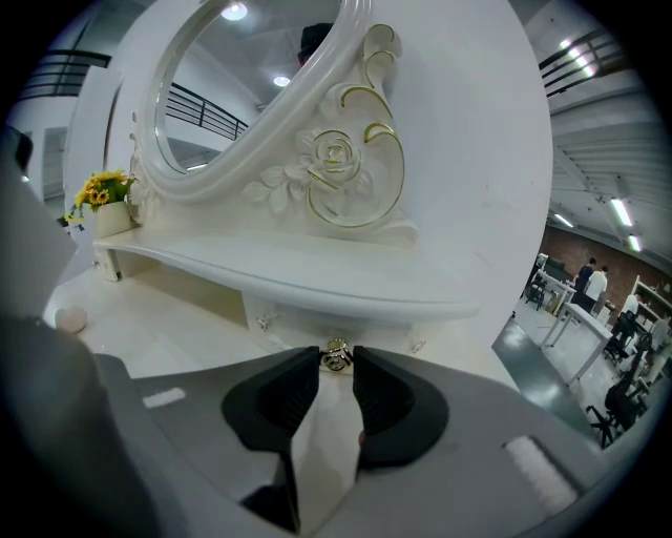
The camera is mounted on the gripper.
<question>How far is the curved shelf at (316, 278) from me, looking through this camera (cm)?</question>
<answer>9 centimeters</answer>
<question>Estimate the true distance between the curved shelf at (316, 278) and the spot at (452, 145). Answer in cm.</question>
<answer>25 centimeters</answer>
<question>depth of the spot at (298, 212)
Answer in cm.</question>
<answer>19 centimeters</answer>
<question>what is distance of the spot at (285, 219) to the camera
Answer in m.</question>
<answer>0.20 meters</answer>
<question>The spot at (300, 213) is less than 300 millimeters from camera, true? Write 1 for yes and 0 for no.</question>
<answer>1</answer>
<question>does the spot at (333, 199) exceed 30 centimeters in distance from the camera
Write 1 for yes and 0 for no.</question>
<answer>0</answer>
